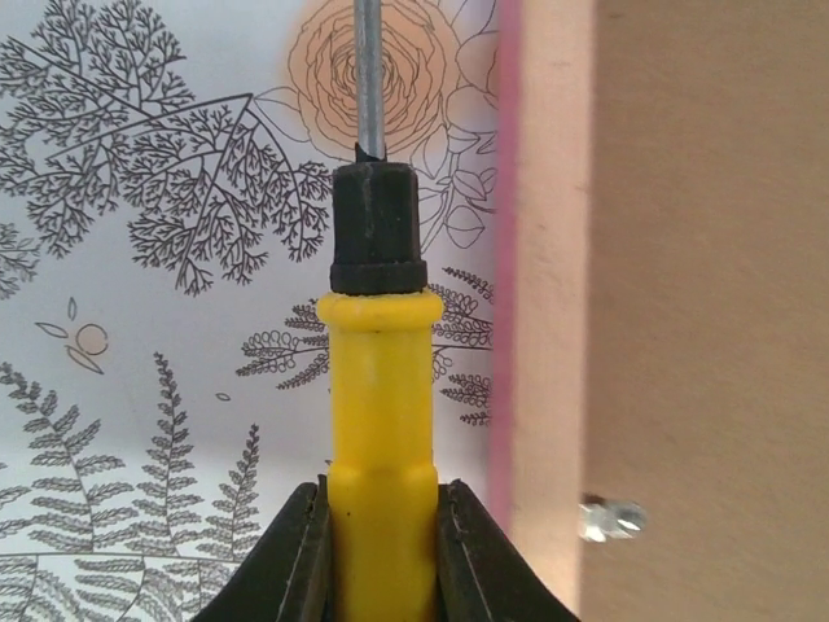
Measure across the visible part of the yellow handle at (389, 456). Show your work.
Physical size: about 1.4 cm
Endpoints: (333, 456), (431, 456)
Apparent size = 431 - 333 = 98 px
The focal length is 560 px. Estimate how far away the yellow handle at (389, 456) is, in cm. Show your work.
Depth = focal length * physical size / apparent size = 560 * 1.4 / 98 = 8.0 cm
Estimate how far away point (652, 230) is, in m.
0.14
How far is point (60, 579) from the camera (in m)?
0.13
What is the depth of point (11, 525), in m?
0.13
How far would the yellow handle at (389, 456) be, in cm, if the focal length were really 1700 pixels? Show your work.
Depth = focal length * physical size / apparent size = 1700 * 1.4 / 98 = 24.3 cm
